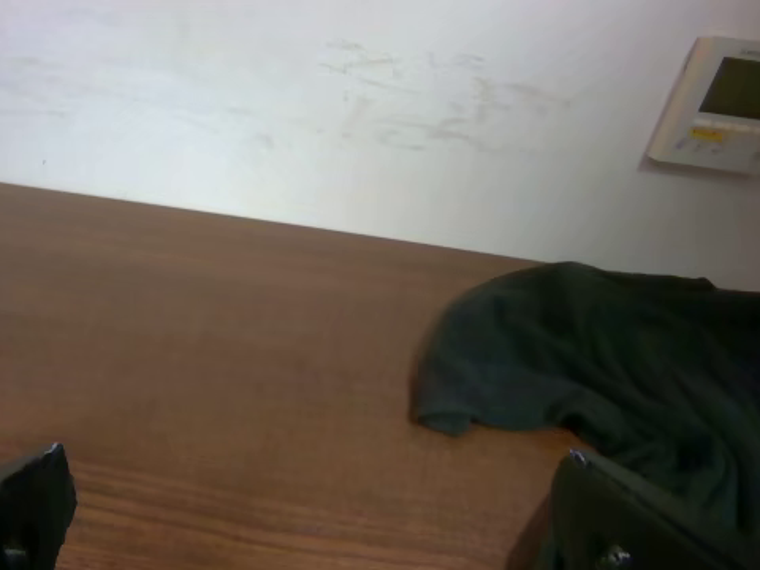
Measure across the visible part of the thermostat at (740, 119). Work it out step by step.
Physical size ≈ 13.0 cm
Edges: (734, 171), (751, 41)
Size in pixels = √((751 − 734)² + (171 − 41)²) = 131 px
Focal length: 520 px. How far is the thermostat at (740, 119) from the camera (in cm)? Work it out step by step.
Depth = focal length × physical size ÷ size in pixels = 520 × 13.0 ÷ 131 = 51.6 cm
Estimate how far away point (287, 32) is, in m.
0.540
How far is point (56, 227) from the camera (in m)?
0.550
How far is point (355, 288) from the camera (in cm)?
51.5
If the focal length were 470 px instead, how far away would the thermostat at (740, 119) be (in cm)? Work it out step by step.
Depth = focal length × physical size ÷ size in pixels = 470 × 13.0 ÷ 131 = 46.6 cm
